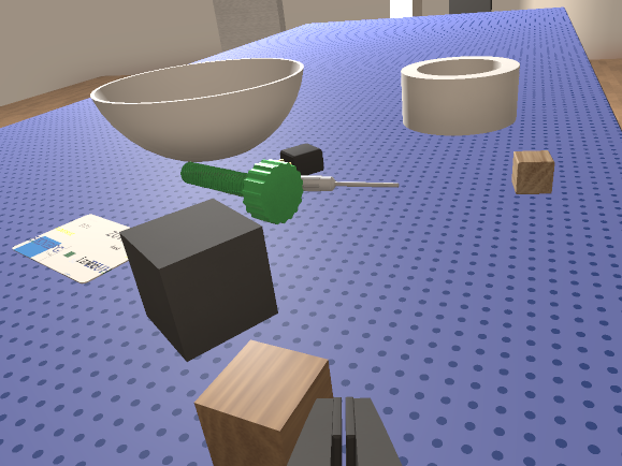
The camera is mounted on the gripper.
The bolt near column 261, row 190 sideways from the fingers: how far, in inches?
2 inches to the left.
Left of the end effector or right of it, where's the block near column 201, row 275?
Left.
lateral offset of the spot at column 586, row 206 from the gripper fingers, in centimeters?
14 centimeters to the right.
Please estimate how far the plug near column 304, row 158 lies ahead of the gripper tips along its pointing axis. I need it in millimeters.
261 millimeters.
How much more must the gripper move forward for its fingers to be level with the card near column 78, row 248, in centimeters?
19 centimeters.
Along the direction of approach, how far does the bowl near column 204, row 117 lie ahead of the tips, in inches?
10 inches.
